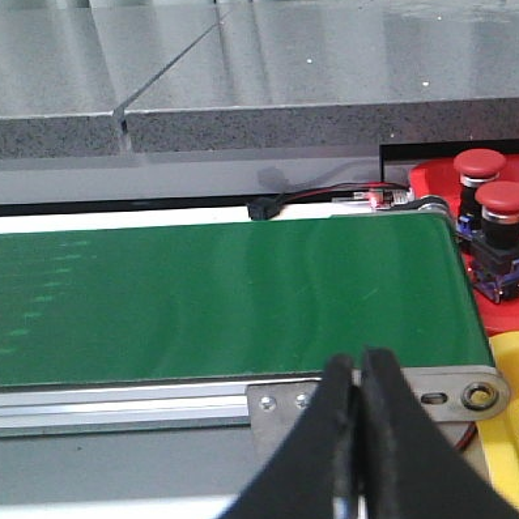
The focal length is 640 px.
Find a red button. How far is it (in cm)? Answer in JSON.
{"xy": [476, 162], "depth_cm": 46.4}
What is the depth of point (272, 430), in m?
0.29
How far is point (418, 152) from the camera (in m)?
0.59
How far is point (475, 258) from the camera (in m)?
0.45
